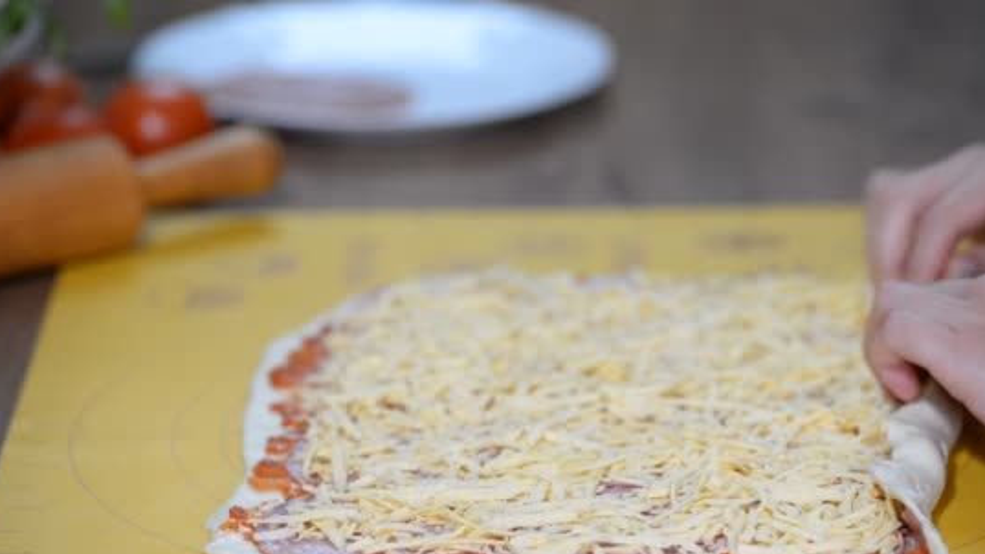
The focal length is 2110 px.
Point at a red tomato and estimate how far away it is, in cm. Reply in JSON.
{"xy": [156, 116], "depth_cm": 128.0}
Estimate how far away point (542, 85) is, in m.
1.39
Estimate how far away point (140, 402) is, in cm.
101.0
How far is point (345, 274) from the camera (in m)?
1.16
